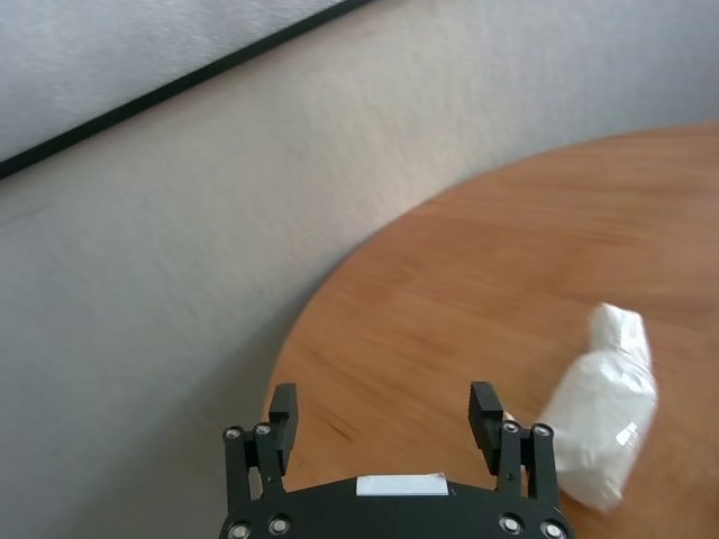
- Check whether the distance from the camera to the spot at (631, 412) exceeds 400 millimetres. Answer yes or no.
- no
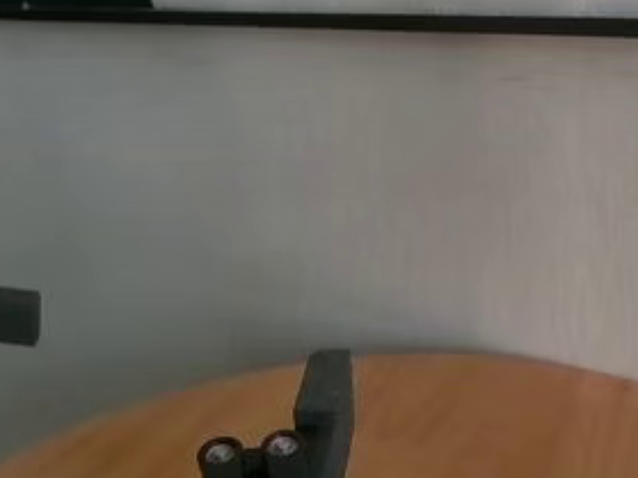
- Check whether the distance from the camera to the spot at (26, 401) exceeds 2500 millimetres. Answer yes or no.
- no
